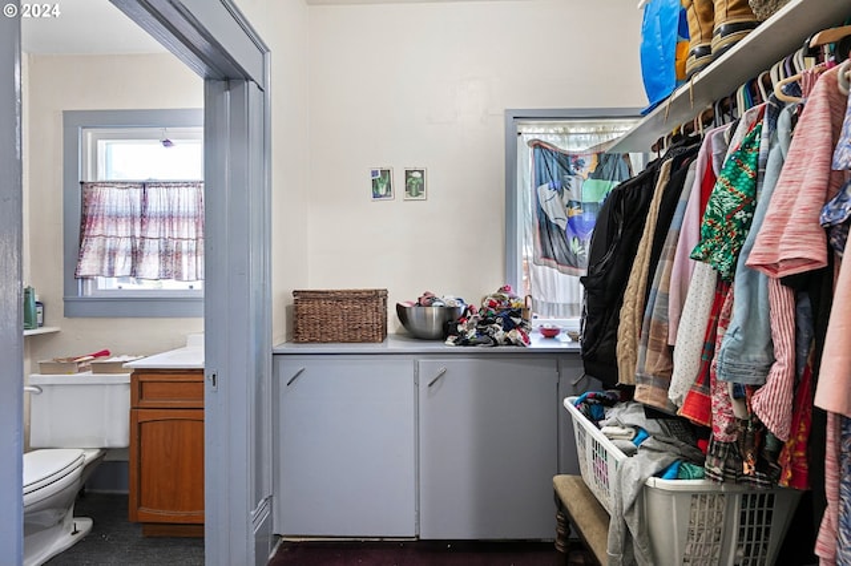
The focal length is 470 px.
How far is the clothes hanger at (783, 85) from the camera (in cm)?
91.9
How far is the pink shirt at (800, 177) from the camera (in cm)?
80.3
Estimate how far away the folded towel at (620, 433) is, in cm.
127.9
